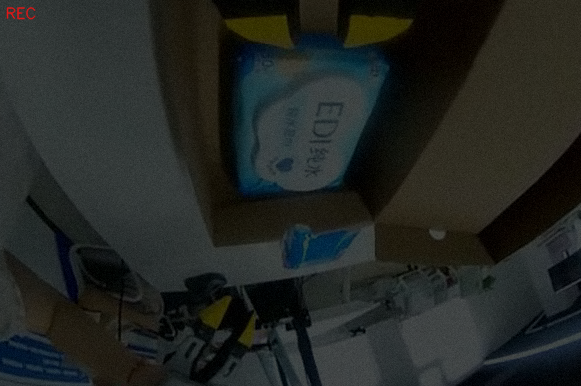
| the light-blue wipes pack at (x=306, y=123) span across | 10.0 centimeters |
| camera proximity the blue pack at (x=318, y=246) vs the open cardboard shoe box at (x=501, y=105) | the open cardboard shoe box |
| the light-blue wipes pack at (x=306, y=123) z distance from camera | 18.6 centimeters |
